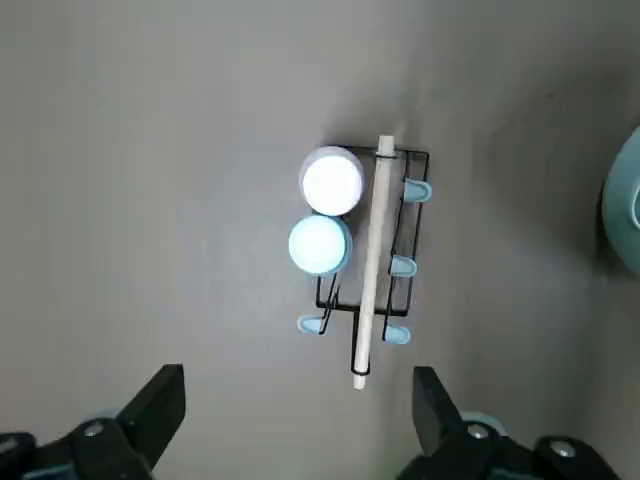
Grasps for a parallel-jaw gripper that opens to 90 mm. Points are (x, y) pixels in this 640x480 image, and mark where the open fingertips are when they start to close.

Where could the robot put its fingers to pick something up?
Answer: [[411, 213], [421, 165]]

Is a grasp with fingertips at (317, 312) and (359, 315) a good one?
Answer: No

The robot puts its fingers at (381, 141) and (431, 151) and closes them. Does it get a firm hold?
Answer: No

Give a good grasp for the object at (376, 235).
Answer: [[352, 269], [386, 272]]

